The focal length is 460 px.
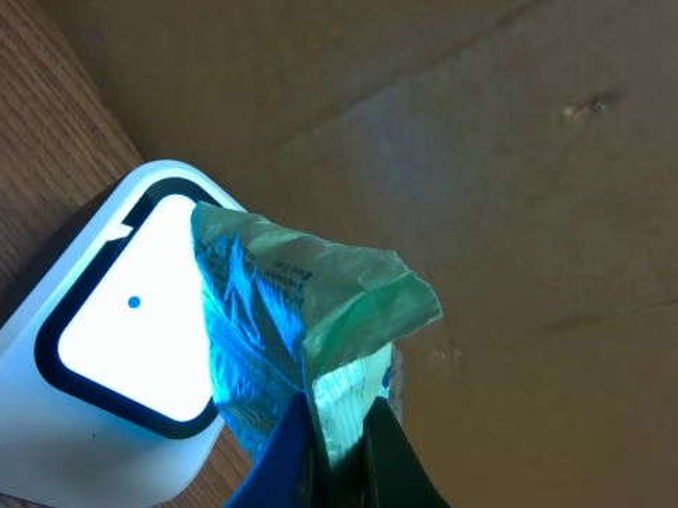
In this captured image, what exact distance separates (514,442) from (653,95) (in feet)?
0.649

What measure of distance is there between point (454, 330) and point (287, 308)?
17.9cm

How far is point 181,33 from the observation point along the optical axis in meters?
0.241

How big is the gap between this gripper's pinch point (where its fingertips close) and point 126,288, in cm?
10.3

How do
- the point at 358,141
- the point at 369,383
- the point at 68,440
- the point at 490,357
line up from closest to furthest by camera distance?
the point at 369,383 < the point at 68,440 < the point at 358,141 < the point at 490,357

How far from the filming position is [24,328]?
14.0cm

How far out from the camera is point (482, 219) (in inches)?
8.58

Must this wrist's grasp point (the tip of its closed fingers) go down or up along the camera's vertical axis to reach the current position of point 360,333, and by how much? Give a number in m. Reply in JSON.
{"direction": "up", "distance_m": 0.020}

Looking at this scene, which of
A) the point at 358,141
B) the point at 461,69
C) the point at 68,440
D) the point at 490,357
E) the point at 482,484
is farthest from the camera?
the point at 482,484

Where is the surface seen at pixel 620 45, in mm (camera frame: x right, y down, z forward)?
(107, -79, 168)

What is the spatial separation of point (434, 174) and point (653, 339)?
129 millimetres

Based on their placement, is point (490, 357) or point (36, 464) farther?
point (490, 357)

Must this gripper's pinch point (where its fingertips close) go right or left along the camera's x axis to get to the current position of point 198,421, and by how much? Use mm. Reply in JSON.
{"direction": "left", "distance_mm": 56}

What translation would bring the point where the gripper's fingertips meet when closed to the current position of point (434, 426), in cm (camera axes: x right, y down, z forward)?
(5.7, 7.4, 19.0)

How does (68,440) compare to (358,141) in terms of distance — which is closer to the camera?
(68,440)

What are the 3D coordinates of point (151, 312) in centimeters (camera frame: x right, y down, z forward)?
(-6.7, 2.1, 16.7)

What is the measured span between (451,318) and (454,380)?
4.2 centimetres

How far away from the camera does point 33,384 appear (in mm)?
141

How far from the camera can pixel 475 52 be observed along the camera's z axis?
0.189 m

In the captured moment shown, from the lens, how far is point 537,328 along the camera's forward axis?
23.0 cm

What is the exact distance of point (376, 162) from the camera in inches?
8.95

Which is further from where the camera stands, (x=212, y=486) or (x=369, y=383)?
(x=212, y=486)

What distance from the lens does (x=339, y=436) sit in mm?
77

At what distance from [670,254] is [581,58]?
0.302ft

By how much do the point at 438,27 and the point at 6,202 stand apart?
206 mm

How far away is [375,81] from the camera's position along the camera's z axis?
0.692ft

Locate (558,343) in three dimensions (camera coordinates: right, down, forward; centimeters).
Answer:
(11.2, 4.6, 22.9)
